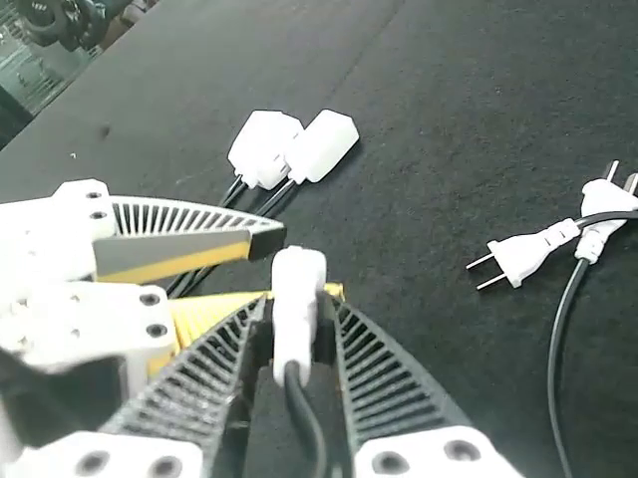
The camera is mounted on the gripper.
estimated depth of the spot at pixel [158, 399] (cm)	8.6
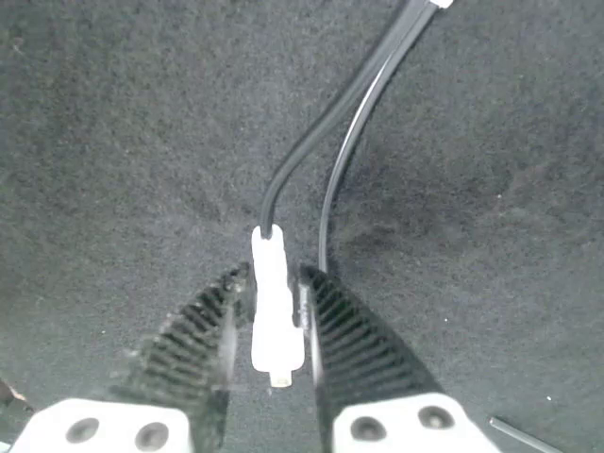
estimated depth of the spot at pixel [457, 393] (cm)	20.6
